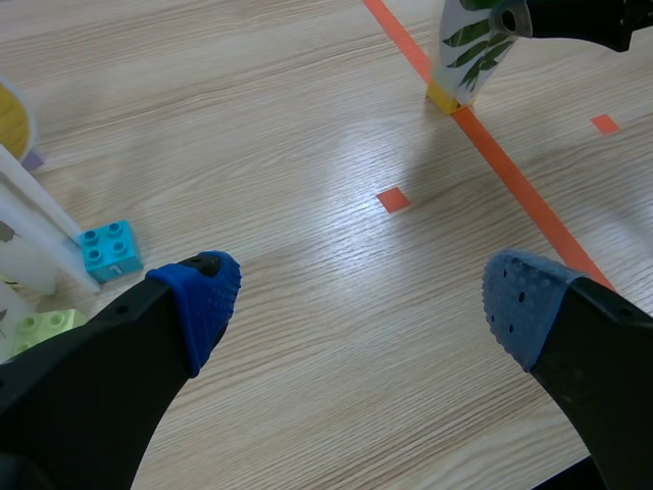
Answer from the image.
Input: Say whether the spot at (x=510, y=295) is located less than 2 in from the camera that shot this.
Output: no
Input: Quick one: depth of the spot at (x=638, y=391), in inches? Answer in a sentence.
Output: The z-distance from the camera to the spot at (x=638, y=391) is 2.9 in.
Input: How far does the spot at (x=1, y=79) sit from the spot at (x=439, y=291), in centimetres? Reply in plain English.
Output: Straight-line distance, the spot at (x=439, y=291) to the spot at (x=1, y=79): 32.8 cm.
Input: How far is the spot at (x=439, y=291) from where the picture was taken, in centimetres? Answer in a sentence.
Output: The spot at (x=439, y=291) is at a depth of 28.2 cm.
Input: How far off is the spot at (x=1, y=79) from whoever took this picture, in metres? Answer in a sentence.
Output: The distance from the camera to the spot at (x=1, y=79) is 0.264 m.
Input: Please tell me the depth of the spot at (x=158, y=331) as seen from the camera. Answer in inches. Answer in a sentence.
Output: The camera is separated from the spot at (x=158, y=331) by 3.5 in.
